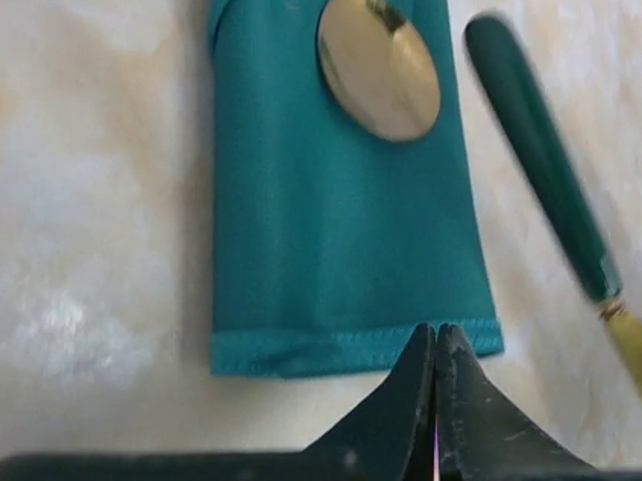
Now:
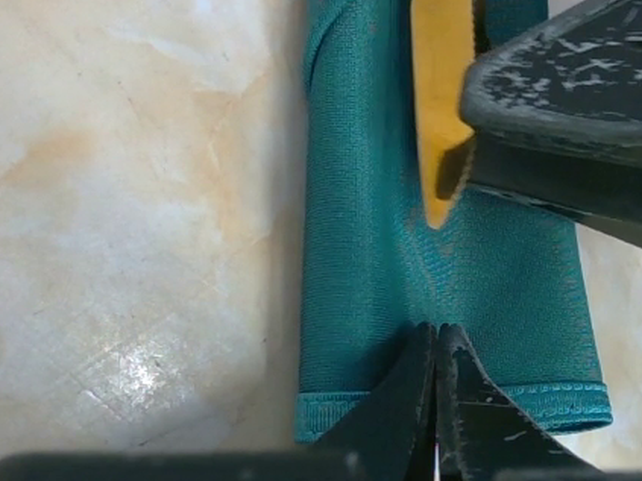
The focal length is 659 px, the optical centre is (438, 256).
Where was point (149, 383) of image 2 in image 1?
[79, 317]
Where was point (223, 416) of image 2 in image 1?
[148, 343]
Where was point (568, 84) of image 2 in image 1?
moved
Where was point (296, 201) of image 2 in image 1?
[208, 151]
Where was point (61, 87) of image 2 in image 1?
out of view
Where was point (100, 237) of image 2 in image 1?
[25, 187]
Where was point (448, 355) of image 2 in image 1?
on the gripper
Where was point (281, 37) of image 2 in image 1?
out of view
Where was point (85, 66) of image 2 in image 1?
out of view
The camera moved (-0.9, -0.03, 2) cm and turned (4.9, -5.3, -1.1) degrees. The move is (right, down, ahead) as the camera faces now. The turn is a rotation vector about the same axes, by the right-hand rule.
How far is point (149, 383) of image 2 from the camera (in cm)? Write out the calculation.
Same point in image 1: (79, 317)
Lens distortion: small
With the camera's turn undone = (79, 317) rotated by (-4.9, 5.3, 1.1) degrees = (150, 364)
Parallax in y = 364 - 383 = -19 px
Pixels from centre = 364 - 256 = 108 px
Depth = (focal length · move down - pixels from centre · move ahead) / parallax = (659 · (-0.03) - 108 · 2) / (-19) = (-19.77 - 216) / (-19) = -235.77 / (-19) = 12.4 cm
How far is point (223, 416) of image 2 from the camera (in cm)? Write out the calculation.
Same point in image 1: (148, 343)
Lens distortion: small
With the camera's turn undone = (148, 343) rotated by (-4.9, 5.3, 1.1) degrees = (212, 392)
Parallax in y = 392 - 416 = -24 px
Pixels from centre = 392 - 256 = 136 px
Depth = (focal length · move down - pixels from centre · move ahead) / parallax = (659 · (-0.03) - 136 · 2) / (-24) = (-19.77 - 272) / (-24) = -291.77 / (-24) = 12.2 cm
